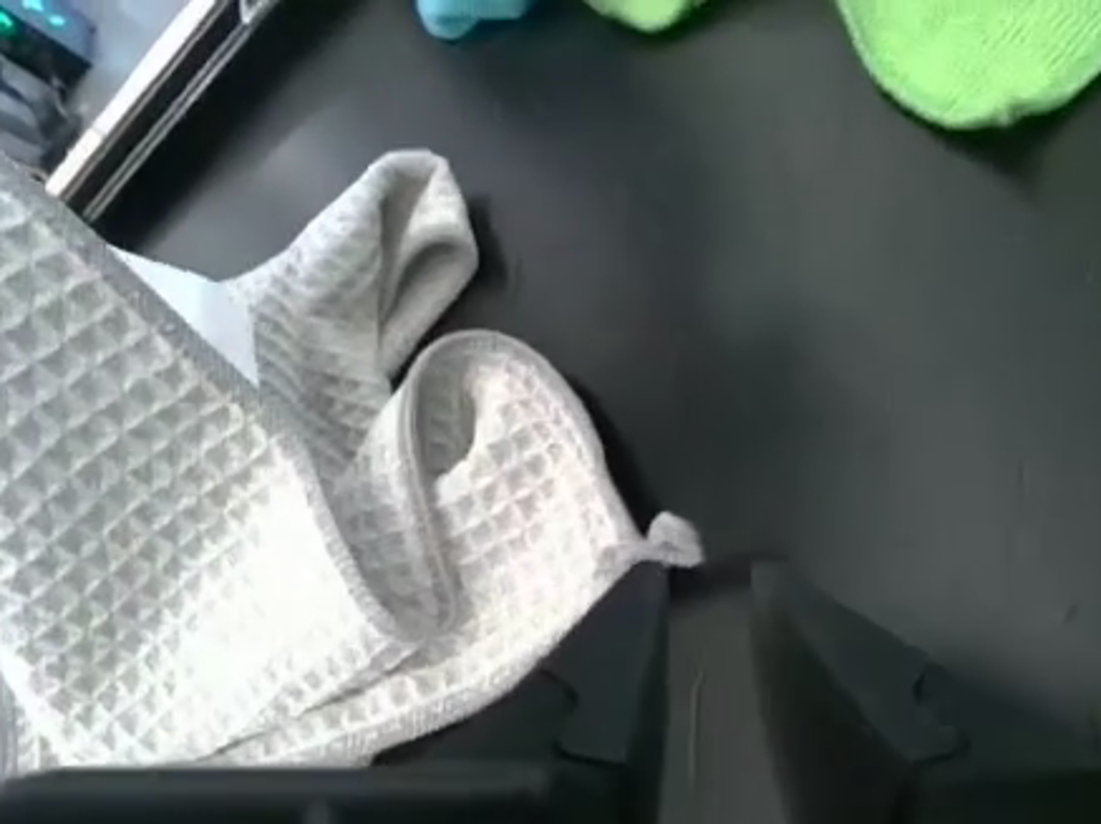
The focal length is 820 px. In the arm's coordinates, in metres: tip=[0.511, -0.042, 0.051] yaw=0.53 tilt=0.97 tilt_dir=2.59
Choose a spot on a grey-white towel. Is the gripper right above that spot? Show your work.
Grey-white towel: pixel (202, 580)
Where the gripper would land: (844, 665)
Offset right in the image ≈ -0.122 m
Offset up in the image ≈ 0.024 m
Image right, in the arm's axes = (cos(yaw), sin(yaw)) = (cos(0.53), sin(0.53)) = (0.863, 0.506)
Image up, in the arm's axes = (-sin(yaw), cos(yaw)) = (-0.506, 0.863)
Move = offset right × image right + offset up × image up = -0.122 × (0.863, 0.506) + 0.024 × (-0.506, 0.863) = (-0.117, -0.041) m
Target = tip + move = (0.511, -0.042) + (-0.117, -0.041) = (0.394, -0.083) m
Distance to move = √((-0.117)² + (-0.041)²) = 0.124 m
Lined up (within 0.02 m)? 0.124 ≥ 0.02, so no
